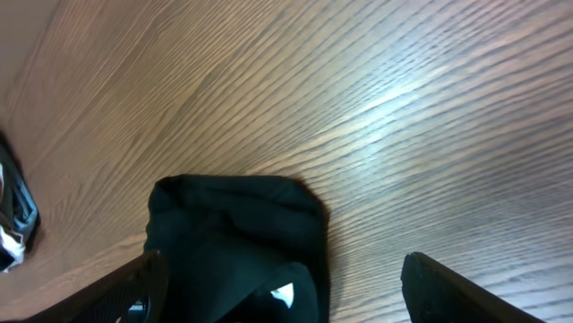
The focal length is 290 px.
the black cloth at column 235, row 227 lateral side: left
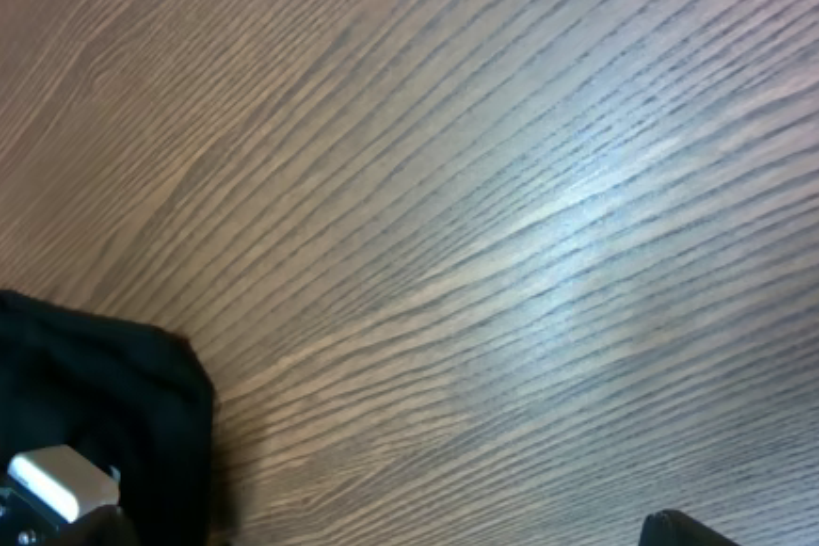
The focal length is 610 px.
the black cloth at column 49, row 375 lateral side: left
